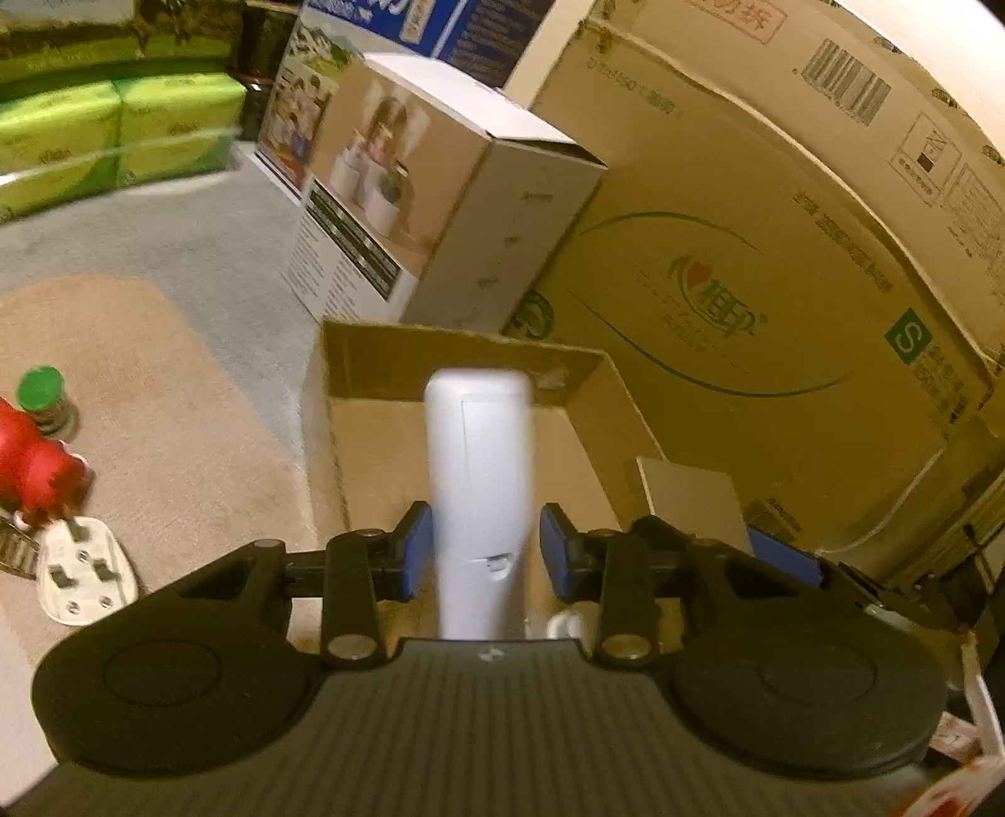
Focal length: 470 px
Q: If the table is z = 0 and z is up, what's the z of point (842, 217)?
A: It's 0.259 m up.
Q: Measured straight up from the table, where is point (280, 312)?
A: Its height is 0.000 m.
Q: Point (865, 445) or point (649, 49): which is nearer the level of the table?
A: It's point (865, 445).
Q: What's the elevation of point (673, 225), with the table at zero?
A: Its height is 0.174 m.
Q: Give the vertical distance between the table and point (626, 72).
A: It's 0.246 m up.
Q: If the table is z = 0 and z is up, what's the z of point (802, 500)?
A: It's 0.100 m up.
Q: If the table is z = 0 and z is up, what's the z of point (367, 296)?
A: Its height is 0.056 m.
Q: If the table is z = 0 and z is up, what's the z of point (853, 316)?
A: Its height is 0.219 m.
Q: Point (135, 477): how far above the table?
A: It's 0.000 m up.
